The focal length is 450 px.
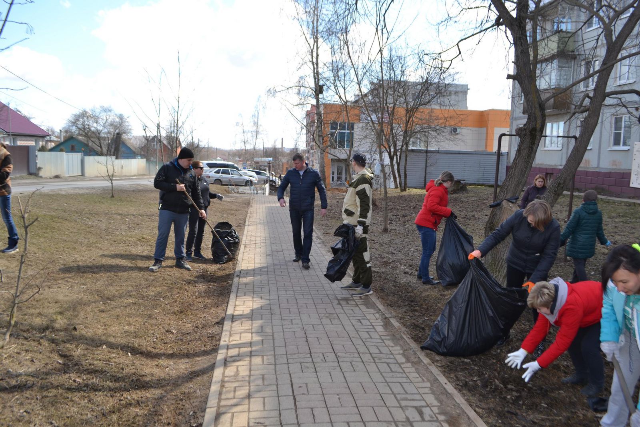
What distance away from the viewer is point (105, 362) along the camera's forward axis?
3.81m

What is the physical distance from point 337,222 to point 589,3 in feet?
28.6

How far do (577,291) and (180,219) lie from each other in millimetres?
5513

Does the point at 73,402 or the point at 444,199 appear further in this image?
the point at 444,199

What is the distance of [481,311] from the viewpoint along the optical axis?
4.12 meters

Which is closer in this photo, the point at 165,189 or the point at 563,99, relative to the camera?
the point at 165,189

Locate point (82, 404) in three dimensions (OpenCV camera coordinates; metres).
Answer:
(-1.65, 1.33, 3.15)

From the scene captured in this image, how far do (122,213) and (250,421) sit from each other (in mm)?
10601

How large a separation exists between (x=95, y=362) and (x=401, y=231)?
31.0ft

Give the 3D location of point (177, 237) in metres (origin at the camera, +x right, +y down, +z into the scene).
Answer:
(-2.23, 0.38, 7.12)

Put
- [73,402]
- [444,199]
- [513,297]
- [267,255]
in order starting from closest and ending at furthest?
[73,402] → [513,297] → [444,199] → [267,255]

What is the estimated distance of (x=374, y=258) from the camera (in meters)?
8.84

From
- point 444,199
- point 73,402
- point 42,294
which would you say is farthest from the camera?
point 444,199

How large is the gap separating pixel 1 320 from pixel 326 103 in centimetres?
1986

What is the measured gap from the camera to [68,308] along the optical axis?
4.66 metres

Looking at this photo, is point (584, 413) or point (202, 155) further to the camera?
point (202, 155)

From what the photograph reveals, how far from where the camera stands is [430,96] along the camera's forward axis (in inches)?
888

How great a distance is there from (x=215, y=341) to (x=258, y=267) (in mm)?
3121

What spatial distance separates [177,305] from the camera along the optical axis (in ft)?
18.4

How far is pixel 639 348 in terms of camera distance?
2793 mm

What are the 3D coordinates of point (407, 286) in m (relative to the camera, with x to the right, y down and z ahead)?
(1.30, 1.08, 6.75)

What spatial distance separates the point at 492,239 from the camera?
449 centimetres

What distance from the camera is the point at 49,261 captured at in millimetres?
6102
